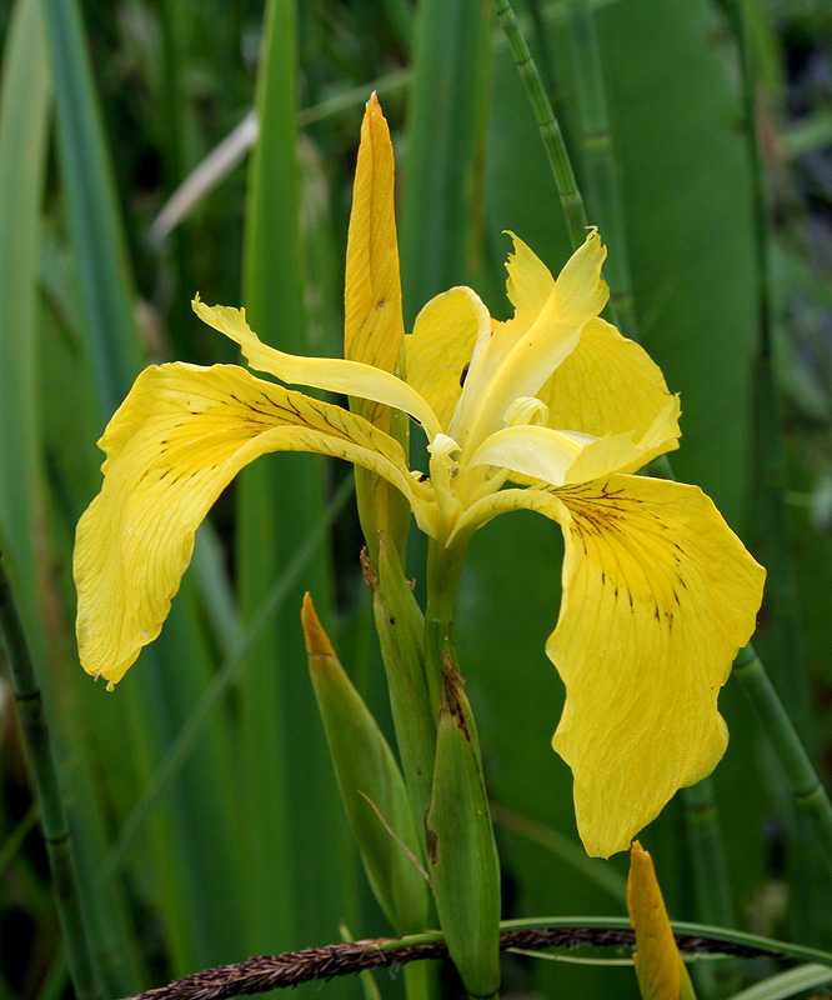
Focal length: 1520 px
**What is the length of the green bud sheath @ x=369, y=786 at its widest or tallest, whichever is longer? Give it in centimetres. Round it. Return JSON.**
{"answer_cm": 5}

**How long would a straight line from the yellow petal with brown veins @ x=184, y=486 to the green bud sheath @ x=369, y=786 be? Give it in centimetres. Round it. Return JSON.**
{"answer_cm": 6}

